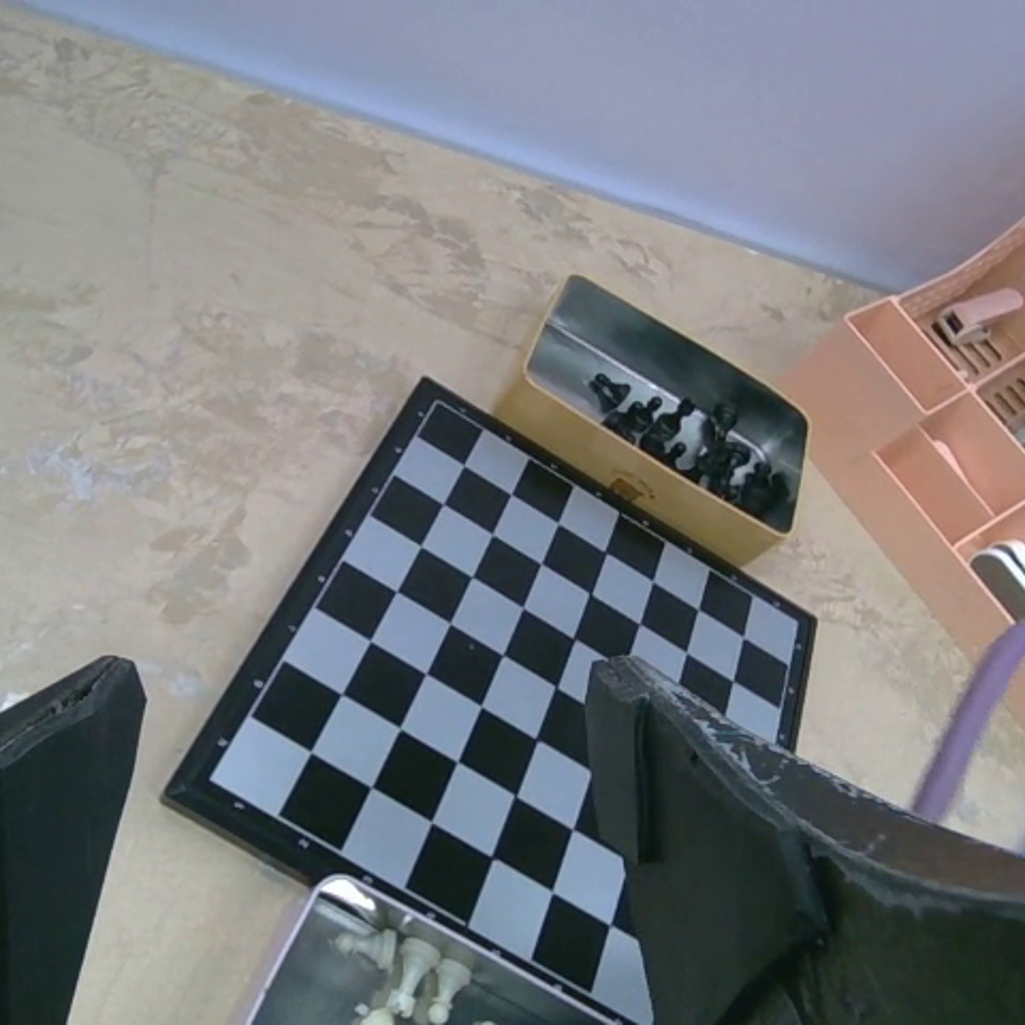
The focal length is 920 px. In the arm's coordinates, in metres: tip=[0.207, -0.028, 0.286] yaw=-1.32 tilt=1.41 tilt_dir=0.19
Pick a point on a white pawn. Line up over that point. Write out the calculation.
White pawn: at (419, 955)
Where the gripper would land: (166, 930)
Error right in the picture ≈ 0.104 m
Error up in the picture ≈ -0.006 m
Picture right, in the arm's axes = (cos(yaw), sin(yaw)) = (cos(-1.32), sin(-1.32)) = (0.248, -0.969)
Picture up, in the arm's axes = (-sin(yaw), cos(yaw)) = (0.969, 0.248)
Move = error right × picture right + error up × picture up = 0.104 × (0.248, -0.969) + (-0.006) × (0.969, 0.248) = (0.020, -0.102) m
Target = tip + move = (0.207, -0.028) + (0.020, -0.102) = (0.227, -0.130) m
Distance to move = √(0.020² + (-0.102)²) = 0.104 m
Lined up before moving (within 0.02 m)? 0.104 ≥ 0.02, so no
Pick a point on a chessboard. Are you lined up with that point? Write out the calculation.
Chessboard: at (387, 752)
Where the gripper would land: (166, 930)
Error right in the picture ≈ 0.087 m
Error up in the picture ≈ 0.078 m
Picture right, in the arm's axes = (cos(yaw), sin(yaw)) = (cos(-1.32), sin(-1.32)) = (0.248, -0.969)
Picture up, in the arm's axes = (-sin(yaw), cos(yaw)) = (0.969, 0.248)
Move = error right × picture right + error up × picture up = 0.087 × (0.248, -0.969) + 0.078 × (0.969, 0.248) = (0.097, -0.065) m
Target = tip + move = (0.207, -0.028) + (0.097, -0.065) = (0.304, -0.093) m
Distance to move = √(0.097² + (-0.065)²) = 0.117 m
Lined up (within 0.02 m)? 0.117 ≥ 0.02, so no
